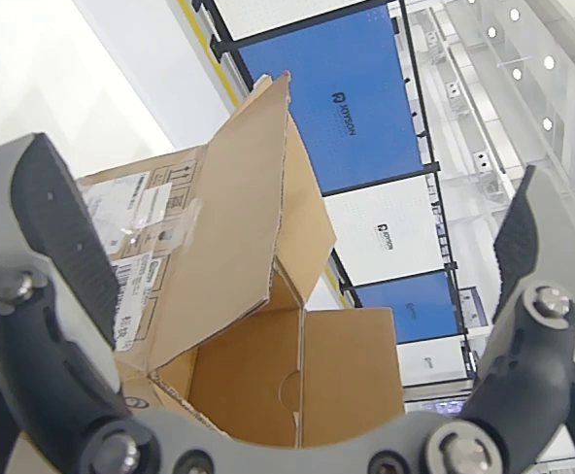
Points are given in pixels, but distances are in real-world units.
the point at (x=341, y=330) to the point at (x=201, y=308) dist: 0.376 metres.
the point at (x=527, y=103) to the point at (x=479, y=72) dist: 0.883 metres.
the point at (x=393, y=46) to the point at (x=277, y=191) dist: 2.639 metres.
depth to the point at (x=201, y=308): 0.299 metres.
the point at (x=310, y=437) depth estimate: 0.571 metres.
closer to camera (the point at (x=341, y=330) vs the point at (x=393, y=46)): The point at (x=341, y=330).
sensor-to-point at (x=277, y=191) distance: 0.296 metres.
